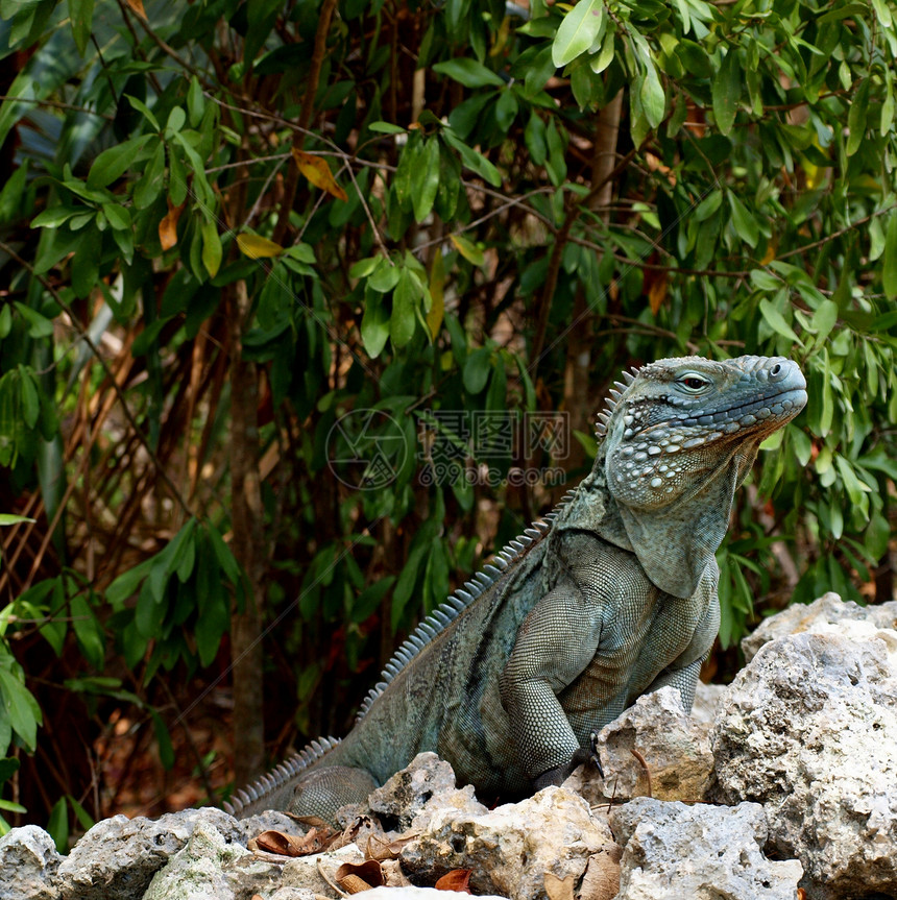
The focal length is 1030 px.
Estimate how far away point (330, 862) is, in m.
2.148
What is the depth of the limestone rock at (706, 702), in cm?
356.4
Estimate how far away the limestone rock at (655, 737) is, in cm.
241.6
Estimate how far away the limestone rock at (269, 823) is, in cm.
269.3
